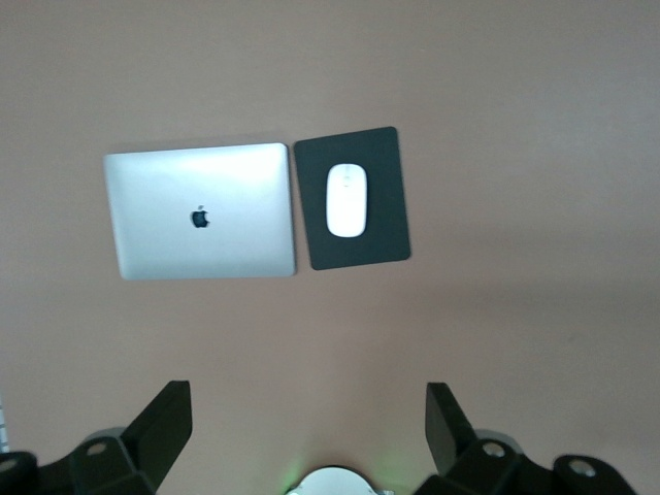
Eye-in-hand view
Which is physically smaller: the white mouse, or the silver laptop?
Options: the white mouse | the silver laptop
Answer: the white mouse
If the silver laptop stays put, which way does the white mouse go to reach it, right or left?
Options: right | left
Answer: left
